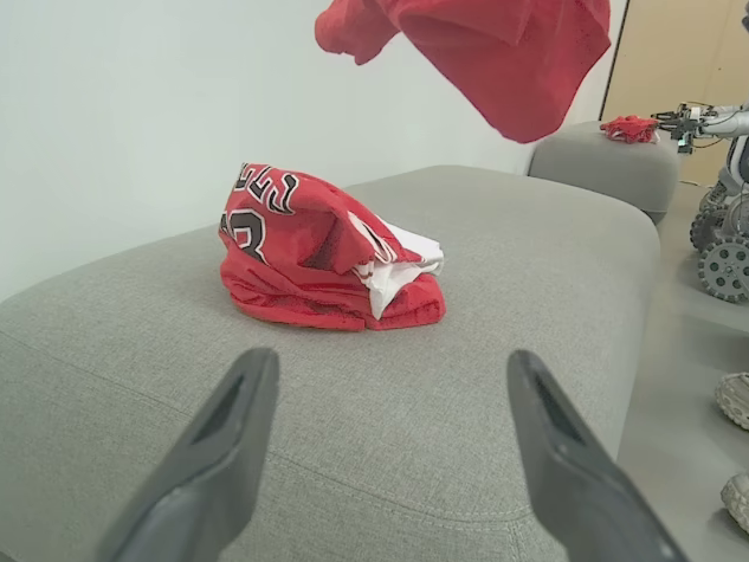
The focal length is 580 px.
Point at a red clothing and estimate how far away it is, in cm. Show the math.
Location: (307, 240)
Edge pixels: (319, 327), (348, 195)
Apparent span = √((348 - 319)² + (327 - 195)²) = 135 px
True span ≈ 10.7 cm
Depth = focal length · true span / apparent span = 580 · 10.7 / 135 = 46.0 cm
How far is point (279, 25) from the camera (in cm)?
78.2
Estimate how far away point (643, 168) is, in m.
2.093
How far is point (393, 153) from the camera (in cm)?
123.5
